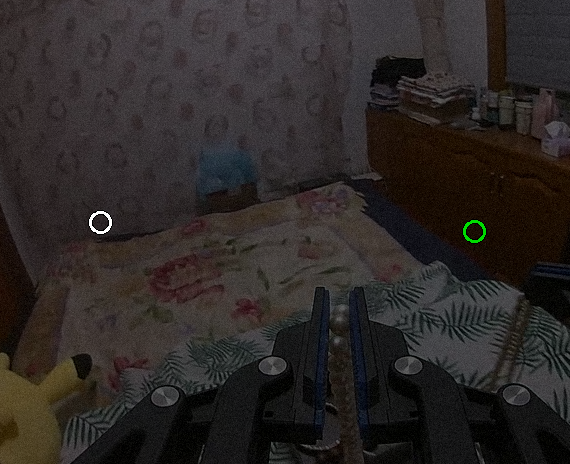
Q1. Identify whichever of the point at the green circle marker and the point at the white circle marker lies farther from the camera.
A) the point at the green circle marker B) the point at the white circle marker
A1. B) the point at the white circle marker

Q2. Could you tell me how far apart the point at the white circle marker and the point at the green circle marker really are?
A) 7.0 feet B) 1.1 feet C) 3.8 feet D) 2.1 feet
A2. A) 7.0 feet

